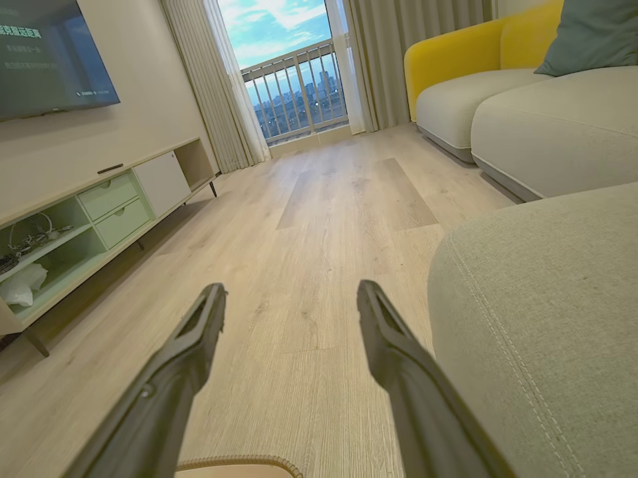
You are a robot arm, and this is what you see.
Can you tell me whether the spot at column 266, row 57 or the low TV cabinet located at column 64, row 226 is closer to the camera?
The low TV cabinet located at column 64, row 226 is closest.
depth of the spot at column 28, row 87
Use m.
The spot at column 28, row 87 sits about 1.457 m away.
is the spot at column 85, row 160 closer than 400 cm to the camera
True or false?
True
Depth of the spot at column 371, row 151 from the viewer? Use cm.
That's 269.2 cm.
